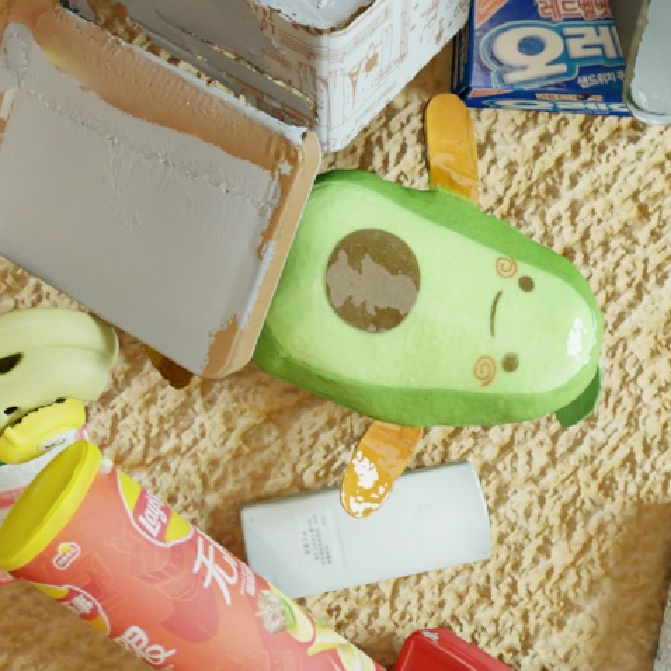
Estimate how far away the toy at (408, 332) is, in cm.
67.5
